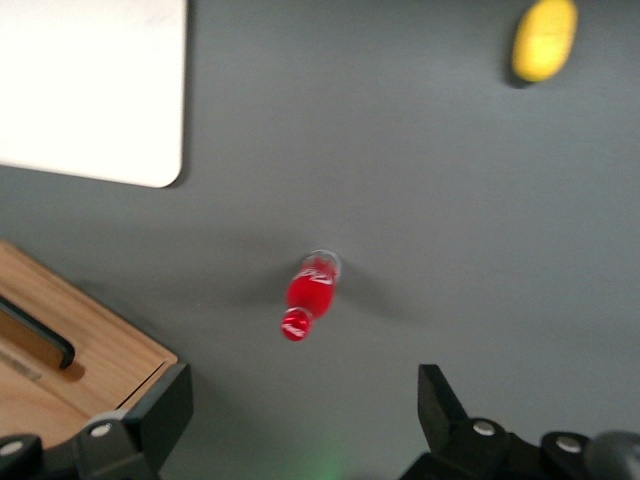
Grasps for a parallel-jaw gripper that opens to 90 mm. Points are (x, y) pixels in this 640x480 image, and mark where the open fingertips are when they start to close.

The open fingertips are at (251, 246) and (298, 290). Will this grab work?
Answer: No

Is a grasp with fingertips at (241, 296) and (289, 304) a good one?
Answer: No

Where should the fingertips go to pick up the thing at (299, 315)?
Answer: [[277, 307], [323, 324]]

